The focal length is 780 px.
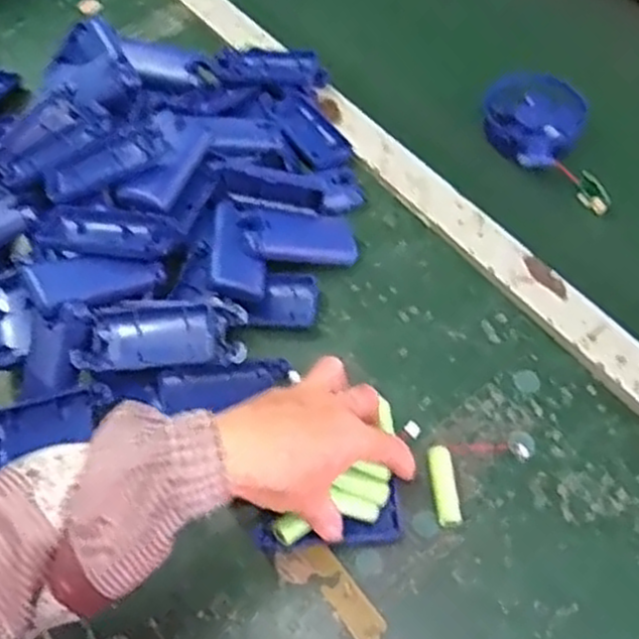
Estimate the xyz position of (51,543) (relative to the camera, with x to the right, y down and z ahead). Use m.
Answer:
(-0.130, 0.109, 0.384)

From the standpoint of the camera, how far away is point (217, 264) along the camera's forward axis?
1.903 ft

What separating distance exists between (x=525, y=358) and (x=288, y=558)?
0.732ft

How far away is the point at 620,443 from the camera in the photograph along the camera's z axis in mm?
532

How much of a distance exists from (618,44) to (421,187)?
442 mm

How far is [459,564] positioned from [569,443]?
0.378ft

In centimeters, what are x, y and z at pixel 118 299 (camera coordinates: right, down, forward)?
(-14.2, -1.4, 55.5)

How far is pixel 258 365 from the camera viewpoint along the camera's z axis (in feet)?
1.844

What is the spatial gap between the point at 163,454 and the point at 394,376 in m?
0.218

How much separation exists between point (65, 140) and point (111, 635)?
1.253 feet

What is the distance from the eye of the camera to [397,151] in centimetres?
70.0

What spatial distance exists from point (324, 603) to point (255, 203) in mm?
305

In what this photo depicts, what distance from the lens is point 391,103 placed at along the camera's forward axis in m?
1.109

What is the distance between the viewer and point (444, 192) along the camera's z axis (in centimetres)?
66.3

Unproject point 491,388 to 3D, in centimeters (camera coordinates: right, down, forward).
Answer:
(12.4, 5.0, 56.4)

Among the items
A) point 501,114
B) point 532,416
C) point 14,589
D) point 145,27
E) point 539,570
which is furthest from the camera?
point 145,27

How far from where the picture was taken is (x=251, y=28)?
77.7cm

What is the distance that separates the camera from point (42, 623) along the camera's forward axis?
0.399 meters

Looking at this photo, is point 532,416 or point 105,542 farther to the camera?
point 532,416

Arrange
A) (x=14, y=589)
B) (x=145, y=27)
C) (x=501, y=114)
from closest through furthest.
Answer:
(x=14, y=589) → (x=501, y=114) → (x=145, y=27)

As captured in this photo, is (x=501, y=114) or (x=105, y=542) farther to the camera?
(x=501, y=114)

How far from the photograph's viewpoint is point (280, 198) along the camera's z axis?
63.4cm

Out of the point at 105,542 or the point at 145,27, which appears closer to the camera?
the point at 105,542
